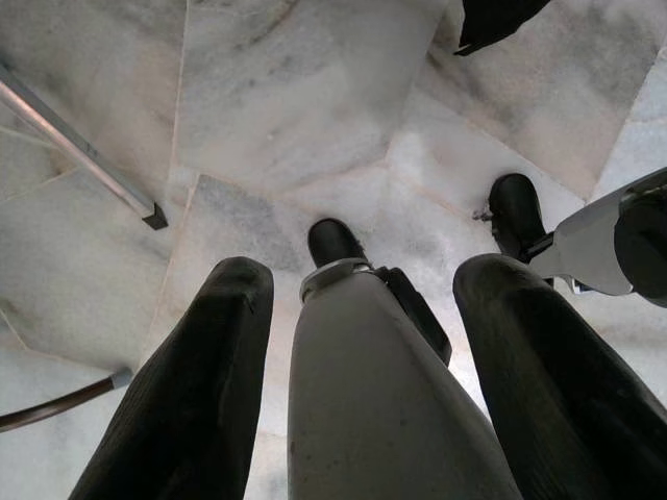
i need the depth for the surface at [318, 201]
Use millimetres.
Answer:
623
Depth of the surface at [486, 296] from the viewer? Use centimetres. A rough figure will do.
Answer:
9
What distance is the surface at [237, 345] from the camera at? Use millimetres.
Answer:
69
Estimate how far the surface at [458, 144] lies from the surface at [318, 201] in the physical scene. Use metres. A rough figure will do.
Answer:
0.22
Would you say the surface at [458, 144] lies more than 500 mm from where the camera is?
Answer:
Yes.
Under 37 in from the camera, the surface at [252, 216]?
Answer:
Yes.
